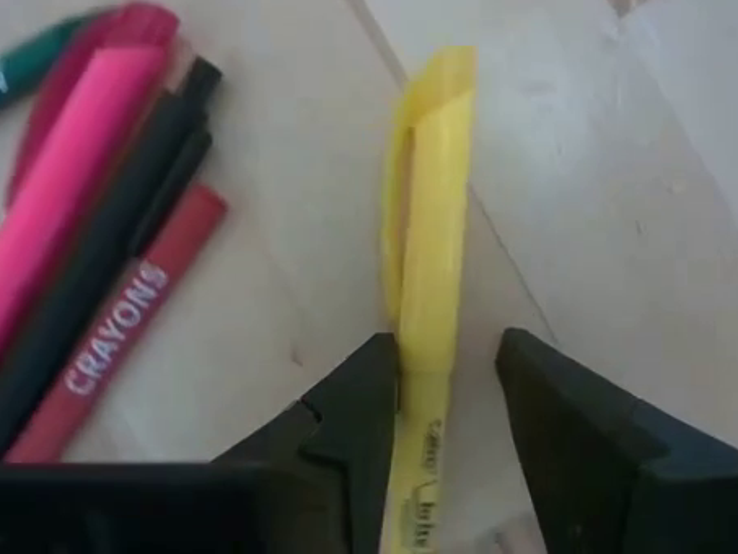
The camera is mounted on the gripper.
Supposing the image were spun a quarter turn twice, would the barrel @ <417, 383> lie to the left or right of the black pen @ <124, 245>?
Left
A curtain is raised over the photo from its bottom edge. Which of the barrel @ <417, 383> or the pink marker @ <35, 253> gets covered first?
The barrel
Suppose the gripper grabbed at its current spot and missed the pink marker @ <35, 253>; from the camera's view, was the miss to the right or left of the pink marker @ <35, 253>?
Right
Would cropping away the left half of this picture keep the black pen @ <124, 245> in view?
No
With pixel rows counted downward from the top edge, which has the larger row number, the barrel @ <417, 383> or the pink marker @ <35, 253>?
The barrel
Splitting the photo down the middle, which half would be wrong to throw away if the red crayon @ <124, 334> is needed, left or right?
Left
